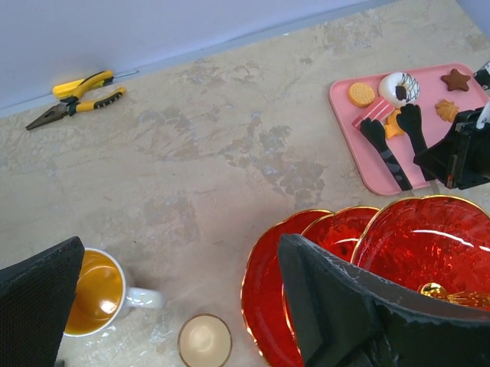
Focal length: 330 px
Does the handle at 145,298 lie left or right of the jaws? left
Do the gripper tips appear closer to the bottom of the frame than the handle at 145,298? no
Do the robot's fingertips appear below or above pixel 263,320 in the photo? above
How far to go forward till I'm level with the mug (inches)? 4.0 inches
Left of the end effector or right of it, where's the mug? left
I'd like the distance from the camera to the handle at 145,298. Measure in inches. 13.7 inches
